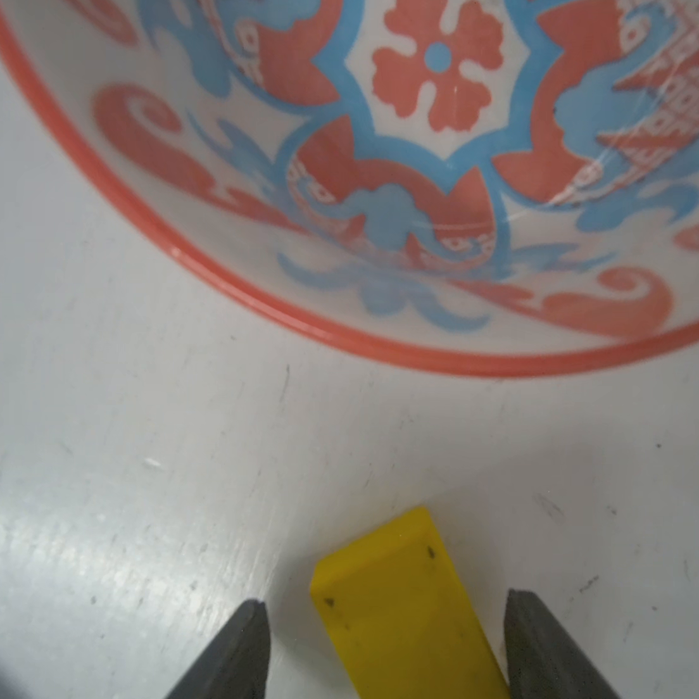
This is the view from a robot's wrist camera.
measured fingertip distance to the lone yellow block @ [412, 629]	0.01m
